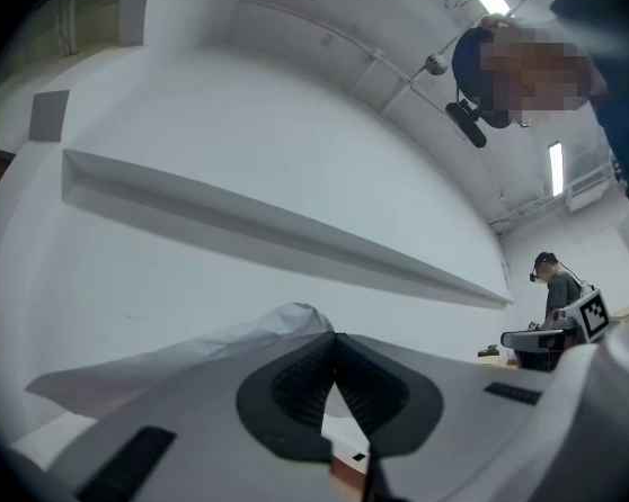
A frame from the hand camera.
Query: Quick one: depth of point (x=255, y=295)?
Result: approximately 57.5 centimeters
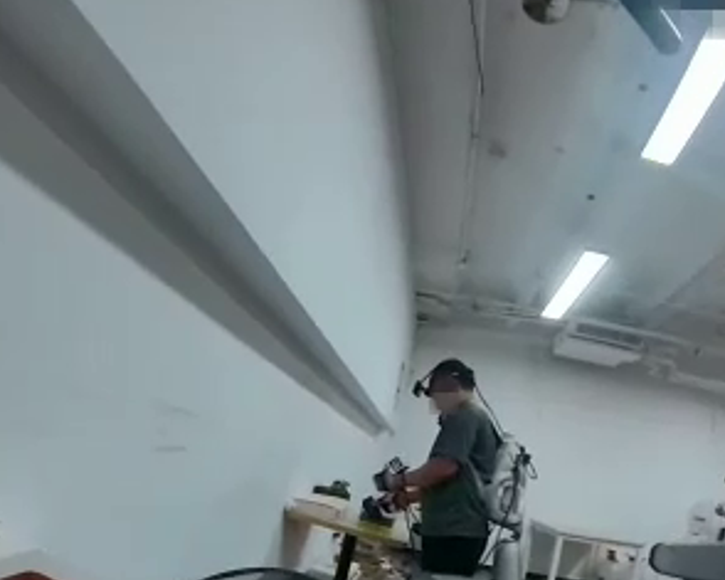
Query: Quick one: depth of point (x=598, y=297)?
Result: approximately 402.8 centimeters
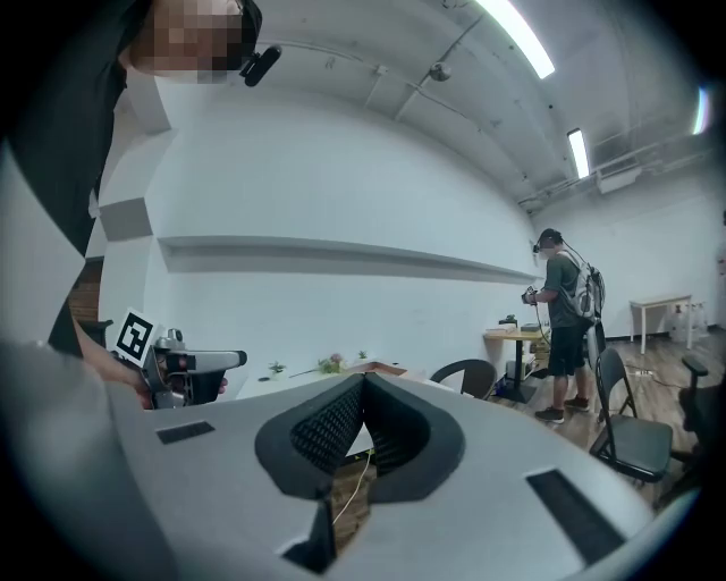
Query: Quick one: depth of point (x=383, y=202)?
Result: approximately 113.0 centimeters
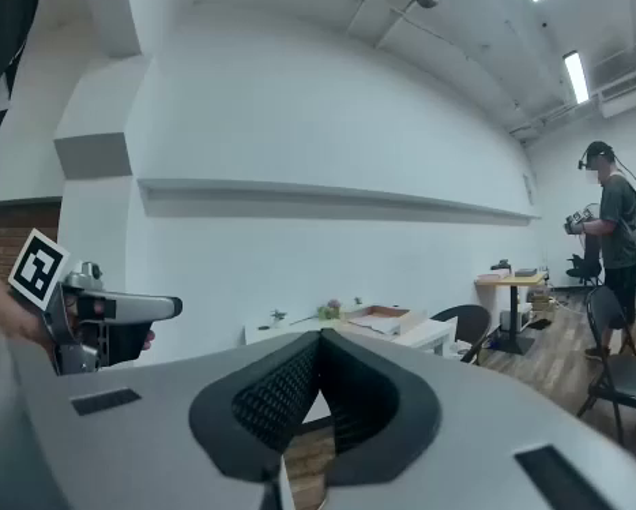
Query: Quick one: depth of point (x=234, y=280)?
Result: approximately 104.1 centimeters
